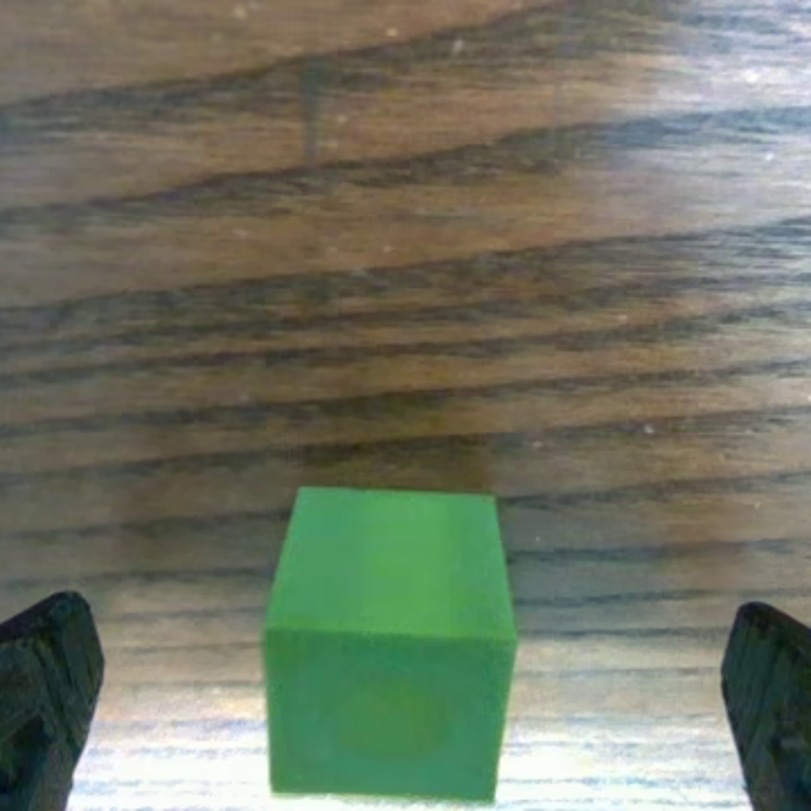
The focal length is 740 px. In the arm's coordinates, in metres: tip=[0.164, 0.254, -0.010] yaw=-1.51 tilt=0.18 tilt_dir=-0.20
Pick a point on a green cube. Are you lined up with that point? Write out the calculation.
Green cube: at (381, 643)
Where the gripper would land: (414, 631)
Offset right in the image ≈ -0.002 m
Offset up in the image ≈ 0.016 m
Image right, in the arm's axes = (cos(yaw), sin(yaw)) = (cos(-1.51), sin(-1.51)) = (0.061, -0.998)
Image up, in the arm's axes = (-sin(yaw), cos(yaw)) = (0.998, 0.061)
Move = offset right · image right + offset up · image up = -0.002 · (0.061, -0.998) + 0.016 · (0.998, 0.061) = (0.016, 0.003) m
Target = tip + move = (0.164, 0.254) + (0.016, 0.003) = (0.180, 0.257) m
Length of the move = √(0.016² + 0.003²) = 0.016 m
Lined up (within 0.02 m)? 0.016 < 0.02, so yes
